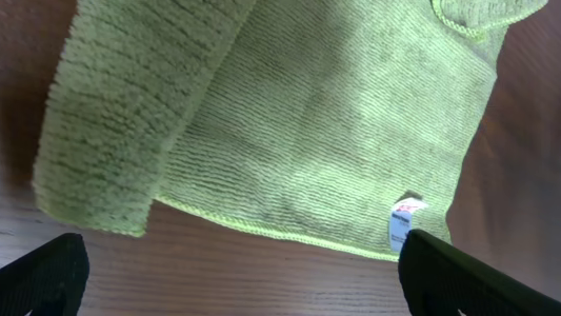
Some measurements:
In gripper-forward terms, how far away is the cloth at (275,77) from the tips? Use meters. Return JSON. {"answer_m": 0.081}
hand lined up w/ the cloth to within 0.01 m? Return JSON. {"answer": false}
